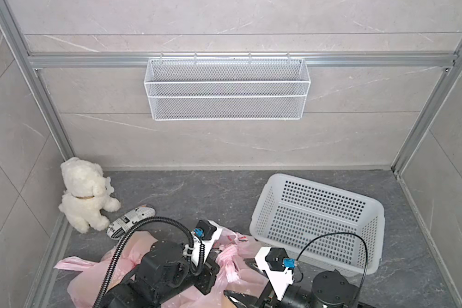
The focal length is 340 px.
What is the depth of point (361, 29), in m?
0.89
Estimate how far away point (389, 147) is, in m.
1.20
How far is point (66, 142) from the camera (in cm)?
115.2
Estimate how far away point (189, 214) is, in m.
1.11
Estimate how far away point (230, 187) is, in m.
1.18
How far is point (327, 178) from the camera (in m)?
1.21
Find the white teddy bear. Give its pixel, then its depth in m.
(86, 201), 0.997 m
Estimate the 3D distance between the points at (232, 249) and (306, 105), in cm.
46.9
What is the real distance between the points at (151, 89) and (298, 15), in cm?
42.6
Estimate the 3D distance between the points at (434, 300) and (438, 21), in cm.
74.9
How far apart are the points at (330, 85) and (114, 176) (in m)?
0.79
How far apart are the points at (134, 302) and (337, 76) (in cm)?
84.4
